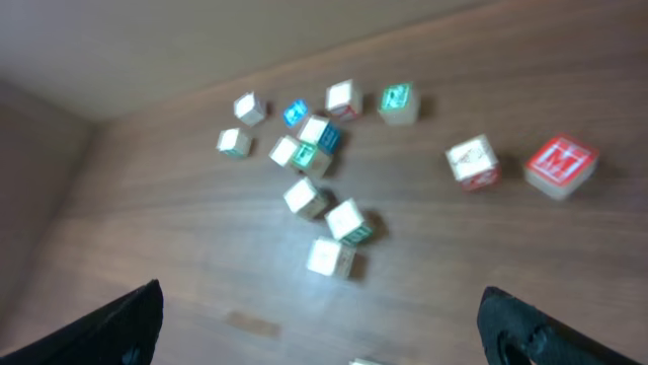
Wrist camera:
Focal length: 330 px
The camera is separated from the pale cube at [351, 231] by 12.3 inches.
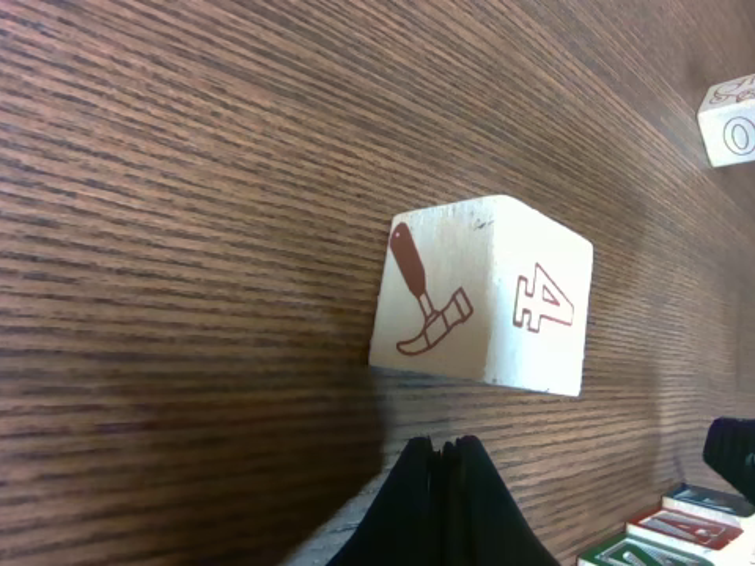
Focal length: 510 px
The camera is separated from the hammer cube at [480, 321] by 3.2 inches.
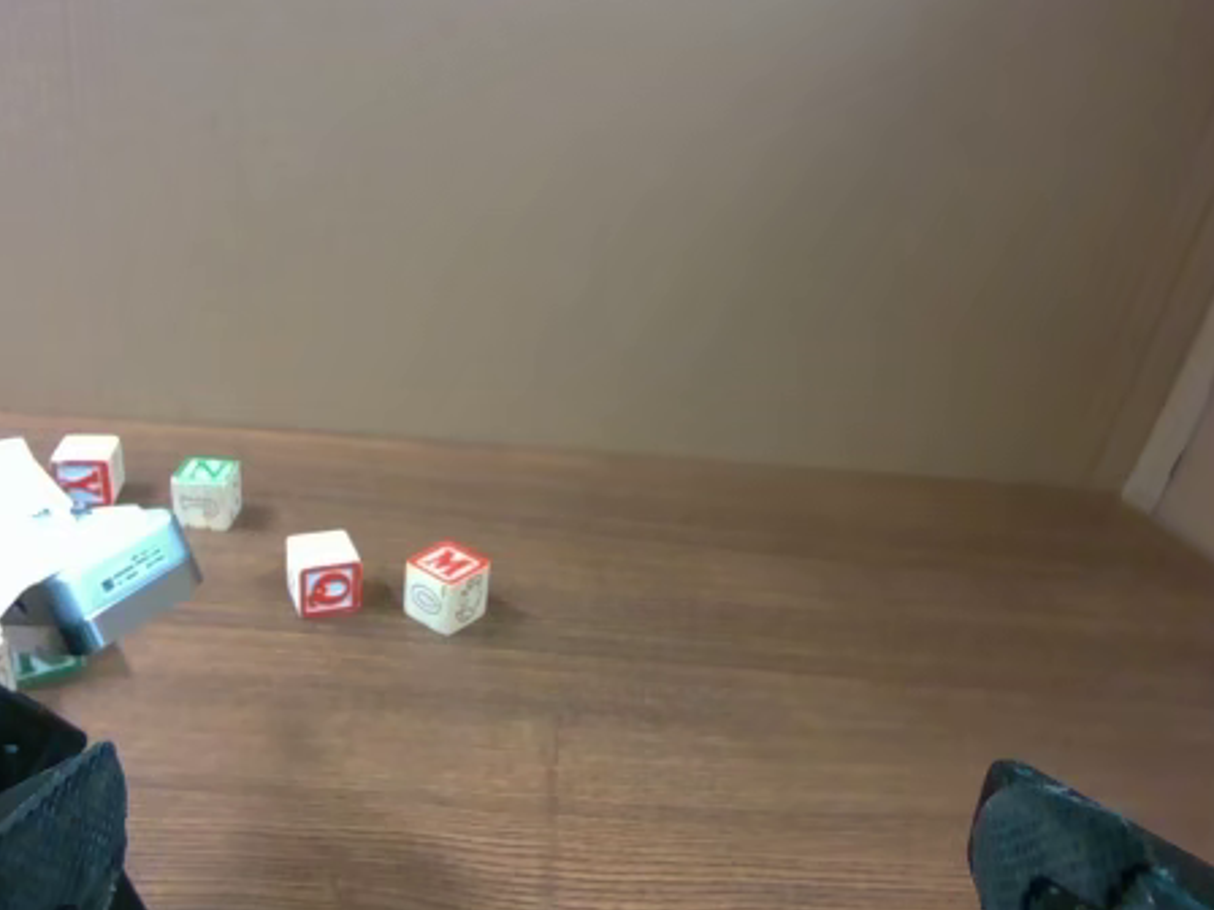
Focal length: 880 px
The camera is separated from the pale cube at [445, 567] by 16.7 inches.
